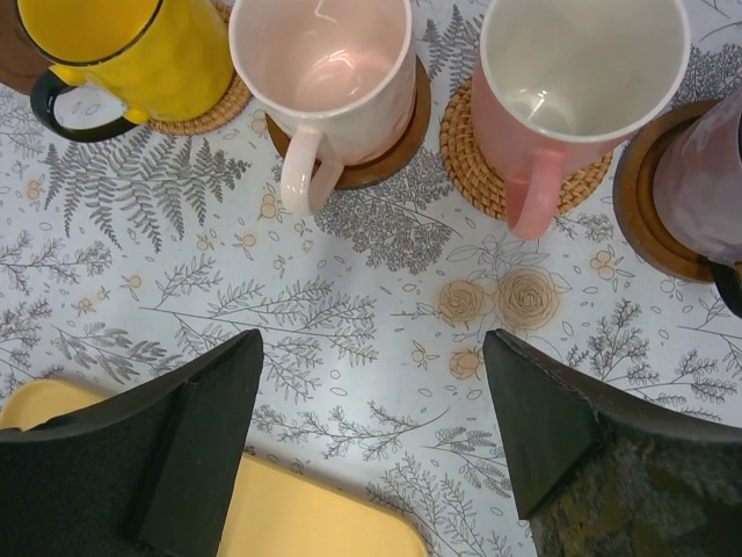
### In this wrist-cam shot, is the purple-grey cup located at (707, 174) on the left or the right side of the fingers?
right

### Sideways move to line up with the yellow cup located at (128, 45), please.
left: 0.12 m

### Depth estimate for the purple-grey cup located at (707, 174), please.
0.21 m

